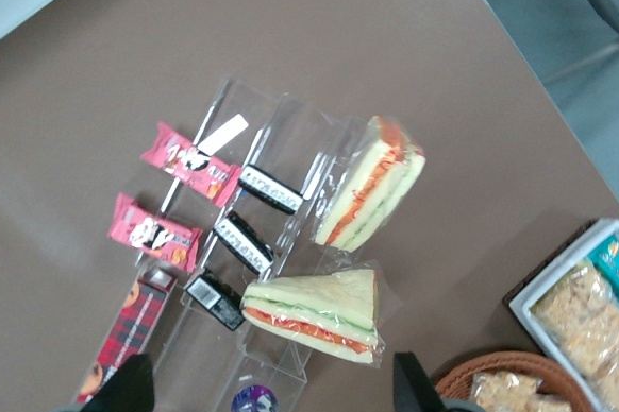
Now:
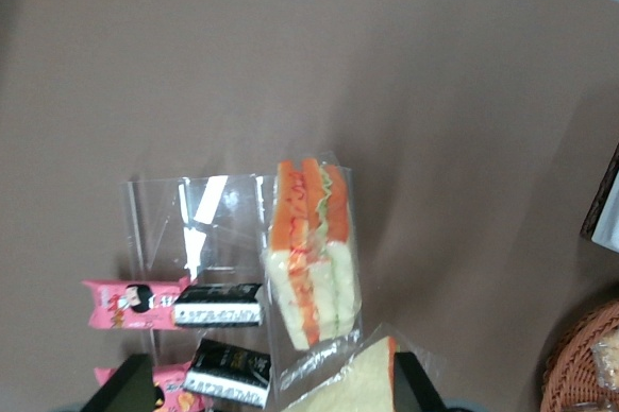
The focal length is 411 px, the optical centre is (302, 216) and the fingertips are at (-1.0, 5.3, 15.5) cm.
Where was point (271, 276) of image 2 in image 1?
[365, 161]
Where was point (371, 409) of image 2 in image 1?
[357, 293]
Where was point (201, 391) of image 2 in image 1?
[221, 239]
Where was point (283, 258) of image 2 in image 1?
[385, 150]
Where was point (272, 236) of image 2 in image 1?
[380, 137]
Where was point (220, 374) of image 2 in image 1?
[245, 233]
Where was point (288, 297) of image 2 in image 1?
[357, 185]
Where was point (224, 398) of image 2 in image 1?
[236, 253]
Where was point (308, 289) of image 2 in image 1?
[374, 186]
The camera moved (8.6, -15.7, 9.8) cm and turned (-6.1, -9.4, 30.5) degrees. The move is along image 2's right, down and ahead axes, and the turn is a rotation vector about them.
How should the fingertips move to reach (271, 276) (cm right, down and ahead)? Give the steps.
In image 1: (365, 161)
Lens distortion: small
With the camera's turn undone = (365, 161) rotated by (6.1, 9.4, -30.5) degrees = (384, 71)
Parallax in y = 71 - 276 = -205 px
Pixels from centre = 71 - 216 = -145 px
Depth = (focal length * move down - pixels from centre * move ahead) / parallax = (411 * (-15.7) - (-145) * 9.8) / (-205) = (-6452.7 - (-1421)) / (-205) = -5031.7 / (-205) = 24.5 cm
Right of the camera = (x - centre x) * depth / focal length = (271 - 302) * 24.5 / 411 = -1.8 cm
Down from the camera = (y - centre y) * depth / focal length = (276 - 216) * 24.5 / 411 = 3.6 cm
Offset = (right, down, depth) - fingertips = (-1.8, 3.6, 24.5) - (-1.0, 5.3, 15.5) = (-0.8, -1.7, 9.0) cm
Would closing now pinch that exact spot? no
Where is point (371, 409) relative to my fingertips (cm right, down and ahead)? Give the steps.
In image 1: (357, 293)
Lens distortion: small
With the camera's turn undone = (357, 293) rotated by (6.1, 9.4, -30.5) degrees = (445, 195)
Parallax in y = 195 - 409 = -214 px
Pixels from centre = 195 - 216 = -21 px
Depth = (focal length * move down - pixels from centre * move ahead) / parallax = (411 * (-15.7) - (-21) * 9.8) / (-214) = (-6452.7 - (-205.8)) / (-214) = -6246.9 / (-214) = 29.2 cm
Right of the camera ≈ 5.0 cm
Down from the camera ≈ 13.9 cm
Offset = (right, down, depth) - fingertips = (5.0, 13.9, 29.2) - (-1.0, 5.3, 15.5) = (6.0, 8.6, 13.7) cm
Would closing now pinch that exact spot? no
